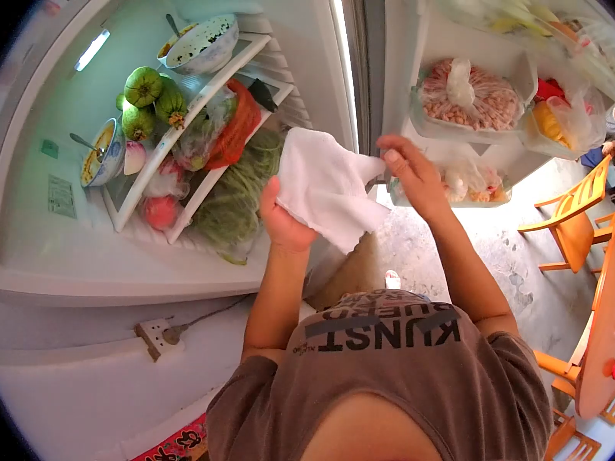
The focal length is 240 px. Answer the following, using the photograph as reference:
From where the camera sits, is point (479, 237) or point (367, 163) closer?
point (367, 163)

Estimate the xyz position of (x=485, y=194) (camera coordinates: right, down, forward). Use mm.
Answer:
(540, -112, 572)

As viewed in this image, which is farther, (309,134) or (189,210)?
(189,210)

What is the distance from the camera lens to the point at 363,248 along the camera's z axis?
144.9 cm

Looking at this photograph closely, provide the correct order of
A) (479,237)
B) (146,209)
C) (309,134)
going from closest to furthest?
(309,134)
(146,209)
(479,237)

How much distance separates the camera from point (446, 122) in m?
0.267

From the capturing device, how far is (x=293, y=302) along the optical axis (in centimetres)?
36.3

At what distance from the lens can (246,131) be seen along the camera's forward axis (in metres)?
0.411

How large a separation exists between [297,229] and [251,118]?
24.5cm

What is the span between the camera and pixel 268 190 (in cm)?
28.7

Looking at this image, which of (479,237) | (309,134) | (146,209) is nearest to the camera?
(309,134)

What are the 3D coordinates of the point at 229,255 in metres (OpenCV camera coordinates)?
(-0.209, 0.067, 0.606)

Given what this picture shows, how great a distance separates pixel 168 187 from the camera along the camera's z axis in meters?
0.375

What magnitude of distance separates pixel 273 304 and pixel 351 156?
0.809ft

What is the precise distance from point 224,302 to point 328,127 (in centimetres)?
53.8

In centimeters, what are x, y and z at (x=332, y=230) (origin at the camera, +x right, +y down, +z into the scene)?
(3.3, 0.0, 31.1)

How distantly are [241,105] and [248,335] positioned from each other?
0.418 metres

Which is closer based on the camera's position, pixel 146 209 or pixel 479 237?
pixel 146 209

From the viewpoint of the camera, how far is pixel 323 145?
271 millimetres

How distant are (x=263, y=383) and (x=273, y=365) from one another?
1.39 inches

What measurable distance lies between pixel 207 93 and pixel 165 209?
227 millimetres

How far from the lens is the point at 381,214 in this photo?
0.288 meters

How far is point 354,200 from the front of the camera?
0.919 feet
